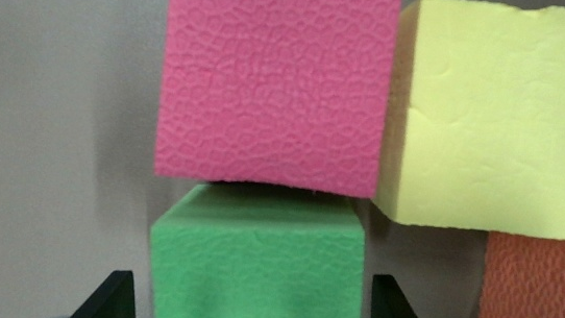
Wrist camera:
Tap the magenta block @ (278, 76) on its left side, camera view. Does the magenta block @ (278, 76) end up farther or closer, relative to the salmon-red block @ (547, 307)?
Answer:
closer
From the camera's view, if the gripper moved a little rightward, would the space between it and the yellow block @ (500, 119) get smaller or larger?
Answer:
smaller
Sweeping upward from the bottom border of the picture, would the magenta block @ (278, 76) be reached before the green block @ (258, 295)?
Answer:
no
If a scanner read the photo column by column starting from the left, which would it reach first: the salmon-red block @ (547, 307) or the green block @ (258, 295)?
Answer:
the green block
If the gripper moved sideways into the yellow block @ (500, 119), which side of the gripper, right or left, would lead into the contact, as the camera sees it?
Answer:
right
